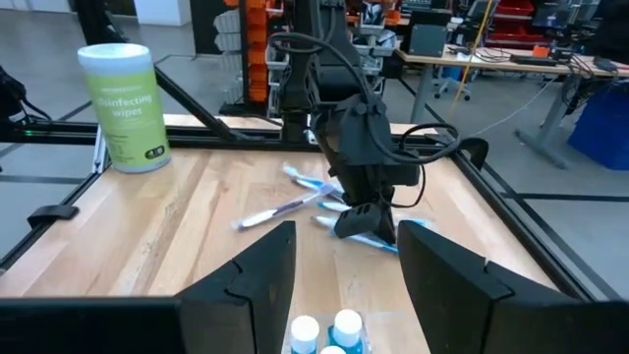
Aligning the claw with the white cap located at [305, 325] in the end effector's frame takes two centimetres to the left and fifteen centimetres down.
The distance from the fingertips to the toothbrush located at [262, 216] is forty-one centimetres.
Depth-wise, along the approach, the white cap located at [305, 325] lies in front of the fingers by eleven centimetres.
